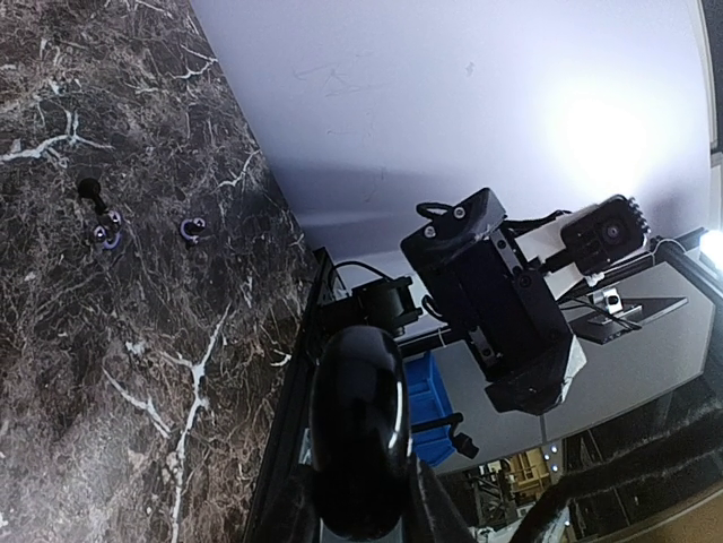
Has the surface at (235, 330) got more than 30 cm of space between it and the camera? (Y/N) Y
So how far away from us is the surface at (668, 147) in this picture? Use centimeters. 62.1 cm
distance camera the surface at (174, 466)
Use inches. 9.3 in
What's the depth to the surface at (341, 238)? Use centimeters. 76.5 cm
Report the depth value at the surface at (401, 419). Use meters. 0.079 m
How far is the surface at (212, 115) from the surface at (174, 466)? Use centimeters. 43.6 cm
